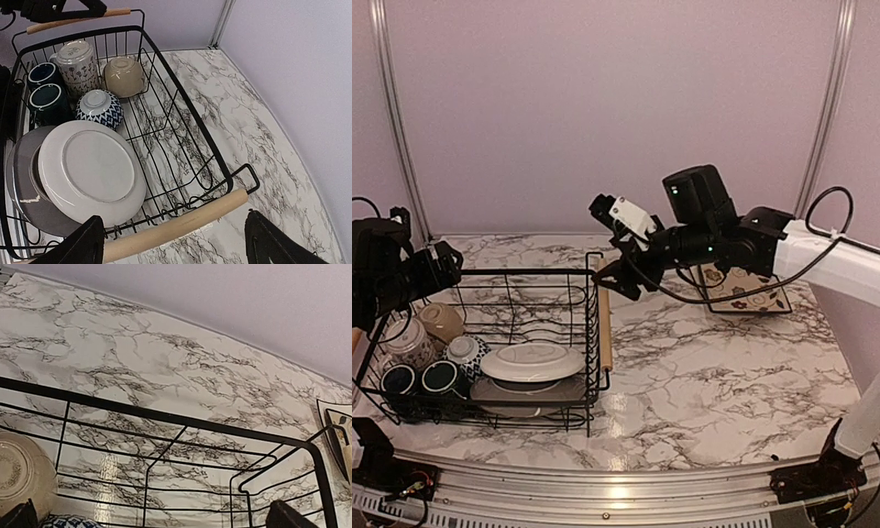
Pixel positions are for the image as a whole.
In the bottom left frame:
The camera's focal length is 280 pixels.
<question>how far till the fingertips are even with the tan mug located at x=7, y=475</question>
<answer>around 109 mm</answer>
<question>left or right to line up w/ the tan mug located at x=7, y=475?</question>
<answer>left</answer>
